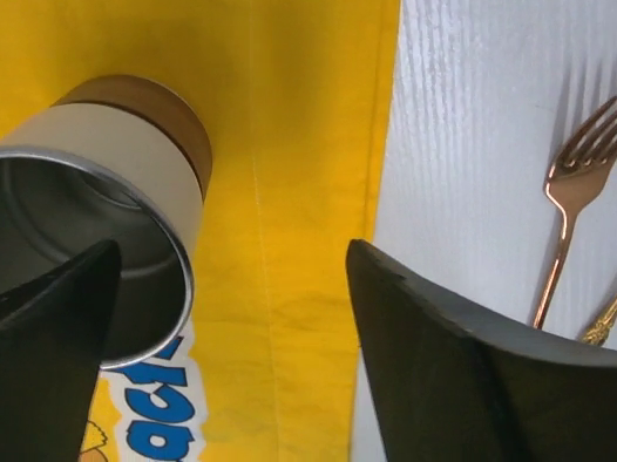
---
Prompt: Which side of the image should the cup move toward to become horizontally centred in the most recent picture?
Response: right

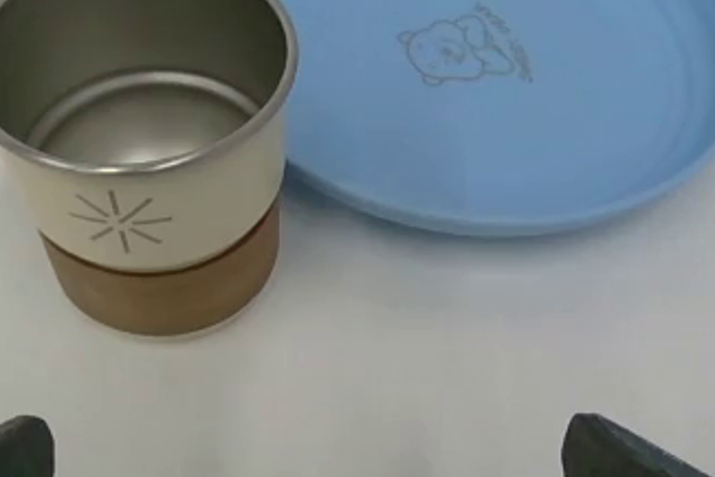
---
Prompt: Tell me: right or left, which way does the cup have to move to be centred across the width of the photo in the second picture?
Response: right

